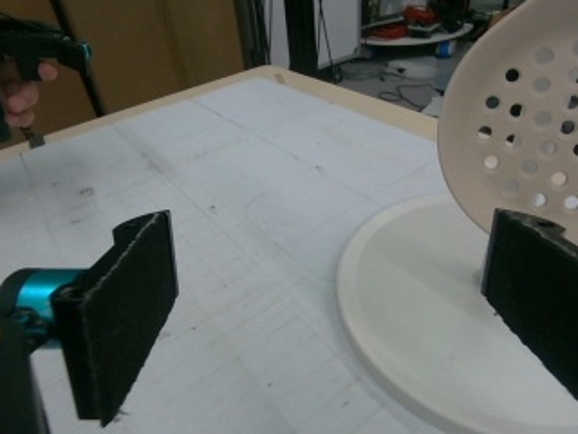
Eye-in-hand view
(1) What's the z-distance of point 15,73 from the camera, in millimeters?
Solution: 369
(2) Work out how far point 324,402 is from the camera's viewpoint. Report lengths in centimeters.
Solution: 21.6
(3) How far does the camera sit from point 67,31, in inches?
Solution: 64.6
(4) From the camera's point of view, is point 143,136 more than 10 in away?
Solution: Yes
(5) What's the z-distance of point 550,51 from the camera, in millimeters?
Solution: 167
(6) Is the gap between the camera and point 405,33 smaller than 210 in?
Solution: Yes
